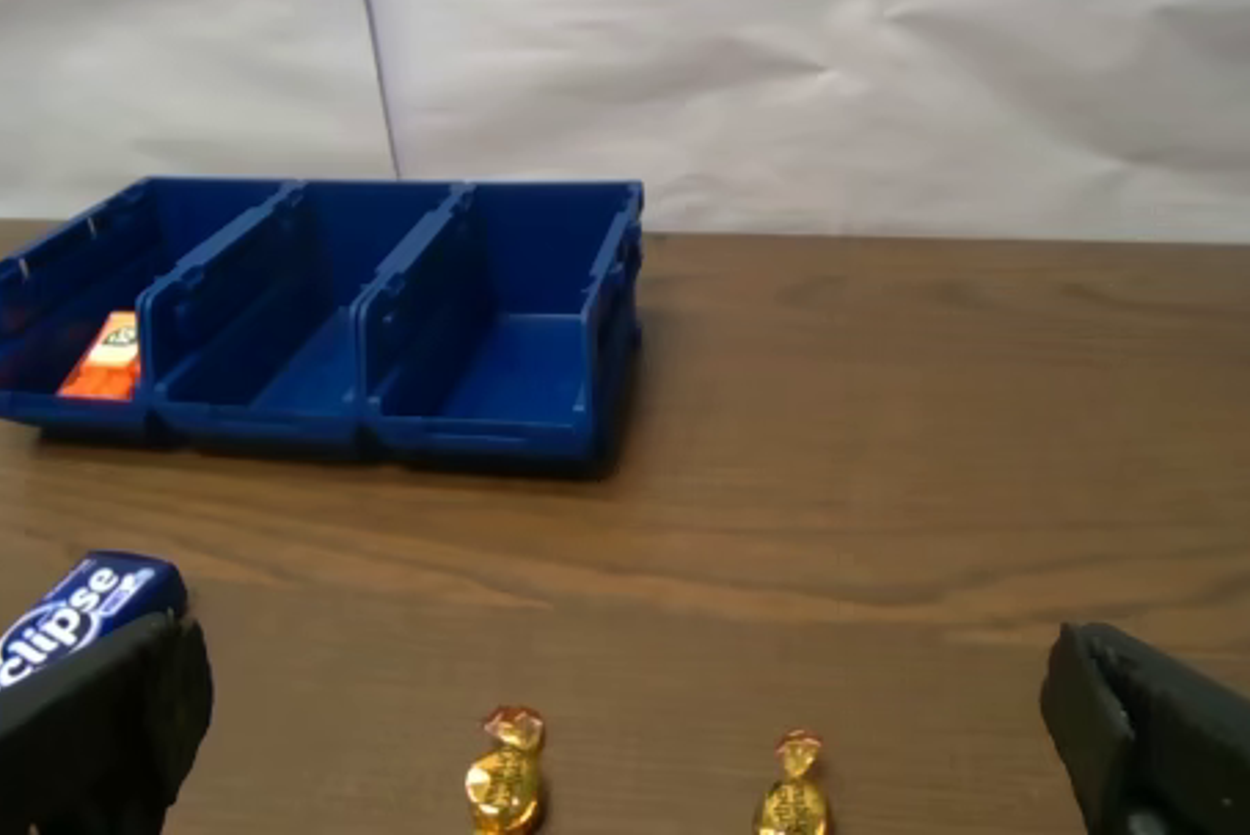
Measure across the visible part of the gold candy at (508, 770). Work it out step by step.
Actual span ≈ 2.0 cm
Opposite edges: (469, 770), (538, 770)
Span in the image = 538 - 469 = 69 px
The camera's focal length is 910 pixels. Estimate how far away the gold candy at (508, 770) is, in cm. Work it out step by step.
Depth = focal length · actual span / span in the image = 910 · 2.0 / 69 = 26.4 cm
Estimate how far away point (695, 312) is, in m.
0.520
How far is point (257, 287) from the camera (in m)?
0.455
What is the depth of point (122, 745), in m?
0.081
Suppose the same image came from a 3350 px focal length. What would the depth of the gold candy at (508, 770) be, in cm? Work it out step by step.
Depth = focal length · actual span / span in the image = 3350 · 2.0 / 69 = 97.1 cm
